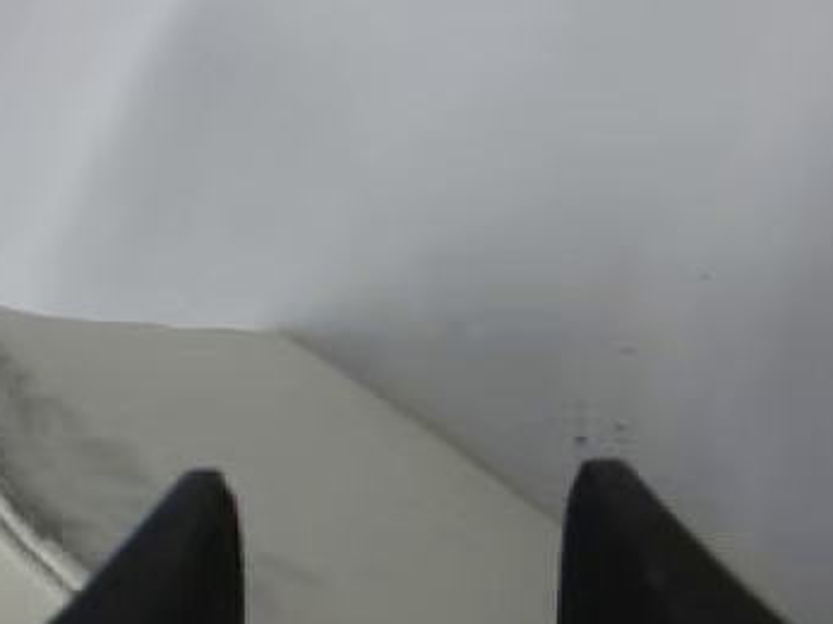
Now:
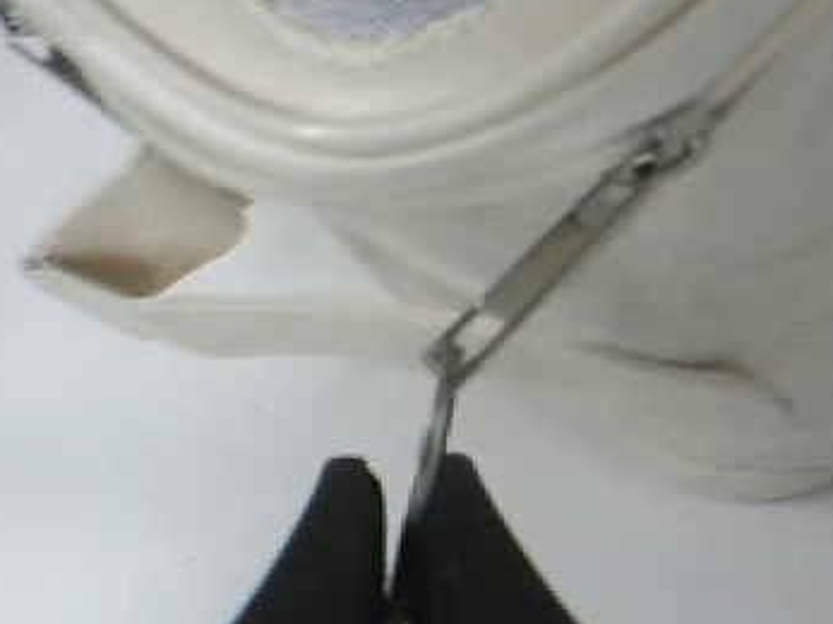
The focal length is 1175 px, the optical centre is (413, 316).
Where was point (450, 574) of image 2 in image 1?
on the gripper
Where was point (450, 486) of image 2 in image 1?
on the gripper
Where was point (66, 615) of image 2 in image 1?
out of view
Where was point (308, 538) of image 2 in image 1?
on the gripper
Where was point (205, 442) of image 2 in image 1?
out of view
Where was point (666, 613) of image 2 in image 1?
out of view
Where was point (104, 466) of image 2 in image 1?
out of view
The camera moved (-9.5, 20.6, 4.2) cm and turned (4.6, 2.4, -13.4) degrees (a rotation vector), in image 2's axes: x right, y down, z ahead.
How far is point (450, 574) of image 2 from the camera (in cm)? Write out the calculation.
In image 1: it moves with the camera, so can't triangulate
Depth by eye ≈ 9.4 cm
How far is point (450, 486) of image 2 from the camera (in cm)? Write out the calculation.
In image 1: it moves with the camera, so can't triangulate
Depth by eye ≈ 11.1 cm
